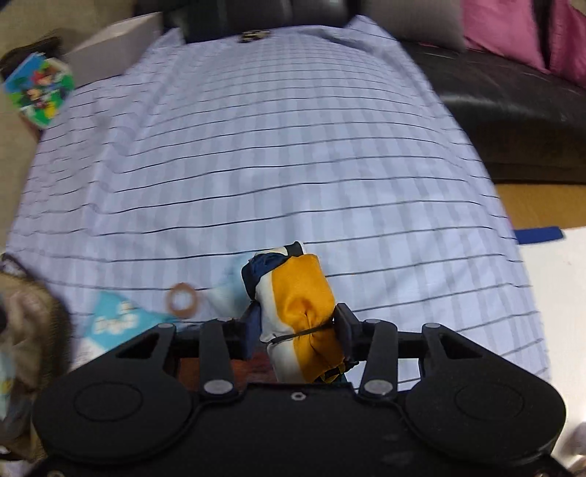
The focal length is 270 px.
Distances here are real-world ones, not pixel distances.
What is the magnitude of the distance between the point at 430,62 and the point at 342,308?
0.757 metres

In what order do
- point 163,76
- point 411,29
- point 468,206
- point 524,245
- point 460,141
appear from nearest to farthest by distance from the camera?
point 468,206 < point 524,245 < point 460,141 < point 163,76 < point 411,29

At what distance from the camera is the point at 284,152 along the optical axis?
1.186 feet

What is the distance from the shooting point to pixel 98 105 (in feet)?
1.538

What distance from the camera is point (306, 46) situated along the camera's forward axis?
589mm

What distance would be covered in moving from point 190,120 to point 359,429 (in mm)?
492

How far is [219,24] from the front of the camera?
753 mm

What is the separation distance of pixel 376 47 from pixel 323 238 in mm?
623

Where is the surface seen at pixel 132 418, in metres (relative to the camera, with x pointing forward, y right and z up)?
(0.043, -0.037, -0.039)

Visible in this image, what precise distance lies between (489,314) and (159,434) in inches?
12.00

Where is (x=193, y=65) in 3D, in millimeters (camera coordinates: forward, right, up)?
(565, -272, 463)

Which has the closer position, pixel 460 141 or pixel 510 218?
pixel 460 141

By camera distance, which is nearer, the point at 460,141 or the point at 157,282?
the point at 157,282

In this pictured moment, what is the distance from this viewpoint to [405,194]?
31.0 centimetres

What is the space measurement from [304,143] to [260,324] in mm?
294

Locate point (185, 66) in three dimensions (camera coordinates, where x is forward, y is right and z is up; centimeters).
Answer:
(54.3, -28.4, 44.5)

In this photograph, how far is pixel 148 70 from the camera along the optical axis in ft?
1.614

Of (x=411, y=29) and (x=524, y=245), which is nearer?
(x=524, y=245)

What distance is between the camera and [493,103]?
1.562 feet

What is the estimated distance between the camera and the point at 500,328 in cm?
22.4

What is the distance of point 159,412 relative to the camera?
0.154ft

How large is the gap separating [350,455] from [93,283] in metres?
0.392

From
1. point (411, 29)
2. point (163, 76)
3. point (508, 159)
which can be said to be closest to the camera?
point (163, 76)
